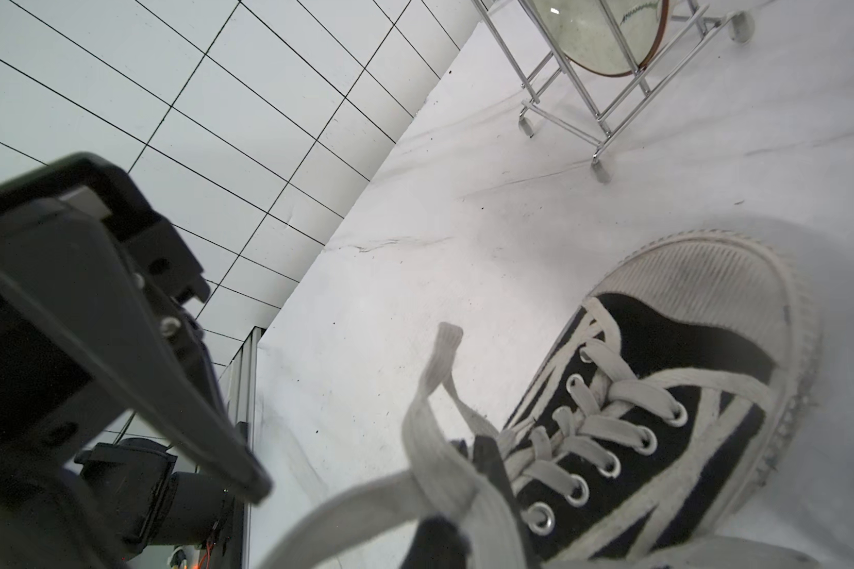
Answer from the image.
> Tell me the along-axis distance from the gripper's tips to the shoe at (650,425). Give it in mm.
29
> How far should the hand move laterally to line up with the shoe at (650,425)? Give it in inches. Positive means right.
+2.6
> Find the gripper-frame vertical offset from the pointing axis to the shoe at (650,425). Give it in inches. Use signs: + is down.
+0.9
